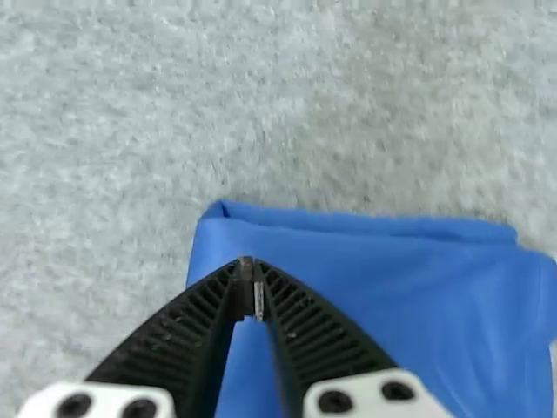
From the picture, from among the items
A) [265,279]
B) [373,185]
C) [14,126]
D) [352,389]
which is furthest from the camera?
[373,185]

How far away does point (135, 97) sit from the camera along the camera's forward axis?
16.5 cm

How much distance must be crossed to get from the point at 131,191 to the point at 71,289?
4.7cm

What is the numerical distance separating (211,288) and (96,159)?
0.086 metres

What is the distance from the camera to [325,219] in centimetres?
18.0

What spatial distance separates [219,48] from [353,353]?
13.8 centimetres

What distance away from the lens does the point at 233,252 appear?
0.543 feet

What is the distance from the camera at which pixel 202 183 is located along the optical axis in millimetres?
171

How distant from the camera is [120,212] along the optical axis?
0.165 metres

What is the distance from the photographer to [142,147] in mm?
166

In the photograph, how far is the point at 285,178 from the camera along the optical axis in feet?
0.586

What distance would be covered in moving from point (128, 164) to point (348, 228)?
0.328 feet

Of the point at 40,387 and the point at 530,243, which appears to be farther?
the point at 530,243

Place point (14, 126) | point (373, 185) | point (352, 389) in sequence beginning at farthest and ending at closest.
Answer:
point (373, 185), point (14, 126), point (352, 389)

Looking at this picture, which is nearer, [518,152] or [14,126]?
[14,126]

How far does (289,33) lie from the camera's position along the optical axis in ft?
0.582

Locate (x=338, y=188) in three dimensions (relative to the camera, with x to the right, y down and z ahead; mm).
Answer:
(33, -7, 183)

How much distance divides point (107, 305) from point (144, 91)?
9.1 cm

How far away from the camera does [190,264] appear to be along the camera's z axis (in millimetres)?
170

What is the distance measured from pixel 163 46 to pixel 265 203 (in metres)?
0.079

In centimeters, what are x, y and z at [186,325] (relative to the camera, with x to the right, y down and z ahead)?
(-2.0, 2.9, 9.5)

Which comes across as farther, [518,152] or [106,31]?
[518,152]

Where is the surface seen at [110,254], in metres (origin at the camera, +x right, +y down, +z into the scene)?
(-0.065, 0.021, 0.165)
